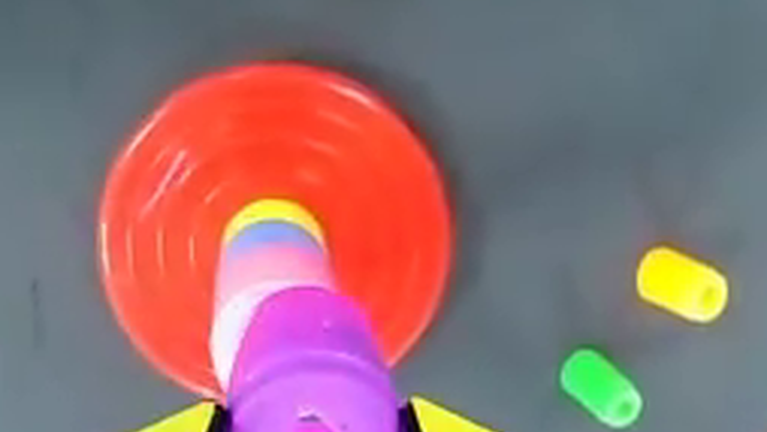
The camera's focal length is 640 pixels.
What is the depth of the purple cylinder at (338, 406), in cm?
11.6
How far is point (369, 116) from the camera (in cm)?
28.9
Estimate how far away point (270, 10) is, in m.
0.302
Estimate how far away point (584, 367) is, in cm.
32.7
